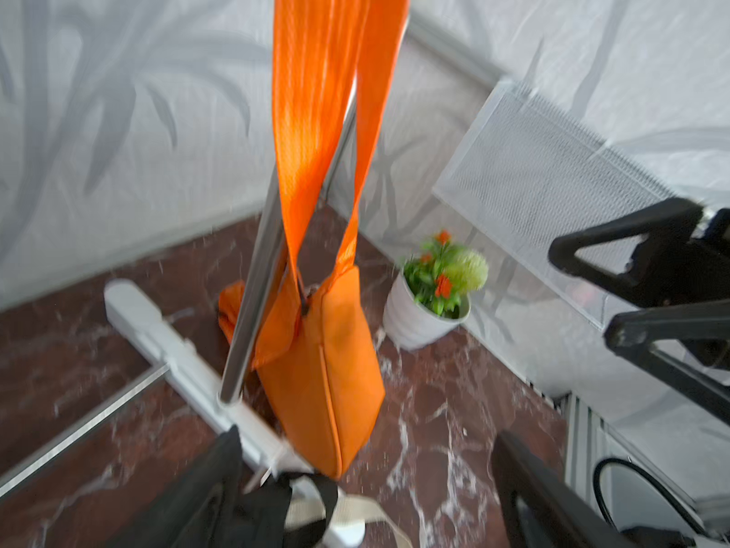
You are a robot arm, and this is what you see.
Query: How far is the orange bag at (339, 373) displaced sideways from the gripper fingers, in m? Format: JSON Count left as positive.
Result: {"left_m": 0.021}
Query: How far into the scene is the orange bag, counting from the camera, in m? Format: JSON
Result: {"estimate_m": 0.239}
